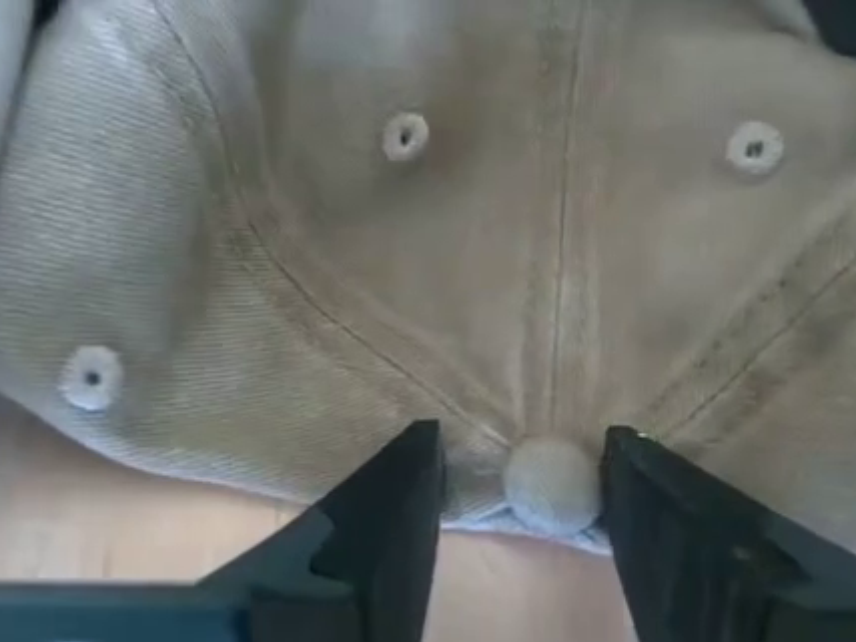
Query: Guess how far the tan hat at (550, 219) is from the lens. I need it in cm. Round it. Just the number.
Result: 12
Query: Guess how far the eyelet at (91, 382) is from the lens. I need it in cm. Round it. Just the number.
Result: 11
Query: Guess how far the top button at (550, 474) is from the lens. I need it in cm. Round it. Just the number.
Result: 10
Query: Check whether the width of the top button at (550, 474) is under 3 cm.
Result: Yes.
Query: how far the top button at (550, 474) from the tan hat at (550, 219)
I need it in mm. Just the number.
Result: 47
